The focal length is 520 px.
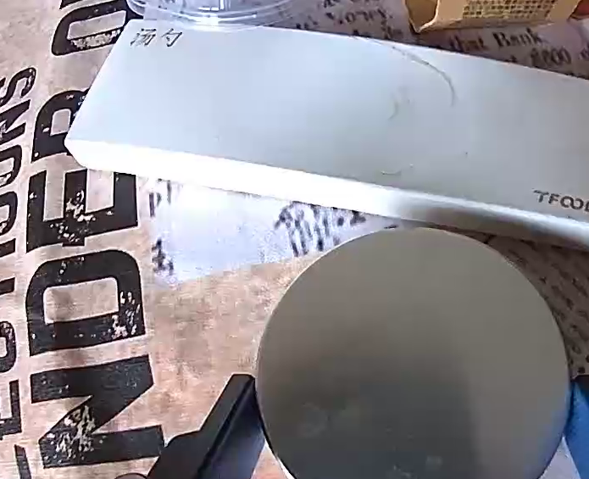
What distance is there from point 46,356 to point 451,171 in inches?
4.81

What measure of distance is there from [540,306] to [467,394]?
0.026 meters

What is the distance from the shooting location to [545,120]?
0.122 meters

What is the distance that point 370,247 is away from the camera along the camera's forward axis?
11.6cm

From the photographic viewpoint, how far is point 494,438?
0.306 feet

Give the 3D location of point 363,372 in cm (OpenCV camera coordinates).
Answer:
(1.4, 2.7, 10.5)

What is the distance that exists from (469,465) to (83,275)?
114mm

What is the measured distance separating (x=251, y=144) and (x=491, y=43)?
88 mm

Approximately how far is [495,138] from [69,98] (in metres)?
0.141

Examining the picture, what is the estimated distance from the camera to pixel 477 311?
10.5 cm

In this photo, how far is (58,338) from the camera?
5.43 inches

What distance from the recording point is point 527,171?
0.388ft

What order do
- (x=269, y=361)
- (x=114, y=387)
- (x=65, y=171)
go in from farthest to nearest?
(x=65, y=171), (x=114, y=387), (x=269, y=361)

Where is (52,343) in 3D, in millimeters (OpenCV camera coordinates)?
(-71, 29, 138)

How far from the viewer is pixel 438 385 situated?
101mm

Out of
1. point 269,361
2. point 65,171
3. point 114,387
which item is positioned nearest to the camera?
point 269,361

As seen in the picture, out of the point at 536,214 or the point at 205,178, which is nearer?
the point at 536,214

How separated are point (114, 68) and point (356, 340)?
110 mm

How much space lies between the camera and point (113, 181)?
15.3 centimetres

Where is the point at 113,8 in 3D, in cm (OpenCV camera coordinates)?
(-7.5, -8.9, 18.3)

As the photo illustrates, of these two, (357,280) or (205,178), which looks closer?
(357,280)

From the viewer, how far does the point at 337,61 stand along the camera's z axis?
137 mm
